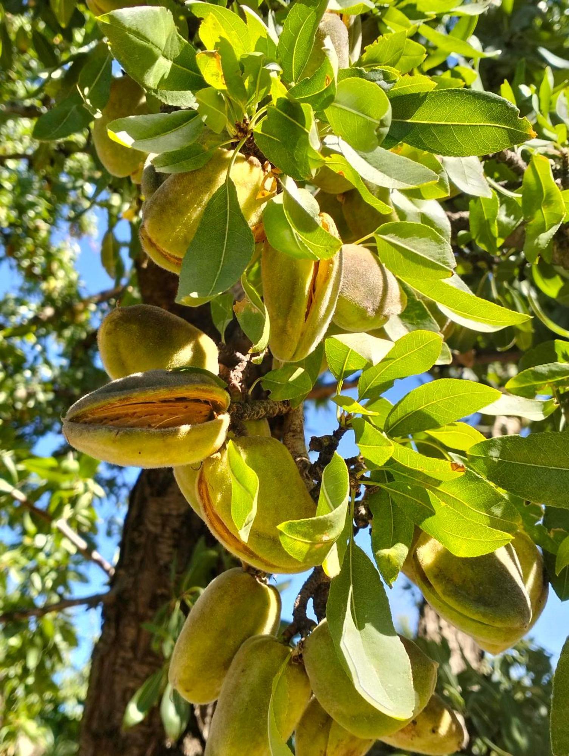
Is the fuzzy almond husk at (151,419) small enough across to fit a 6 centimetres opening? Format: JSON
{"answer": true}
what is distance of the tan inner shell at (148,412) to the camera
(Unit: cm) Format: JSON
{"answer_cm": 31}
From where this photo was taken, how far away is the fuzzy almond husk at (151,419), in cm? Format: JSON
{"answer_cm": 31}
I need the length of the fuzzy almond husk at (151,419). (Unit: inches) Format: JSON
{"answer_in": 2}
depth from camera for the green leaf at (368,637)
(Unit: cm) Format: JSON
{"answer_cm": 30}
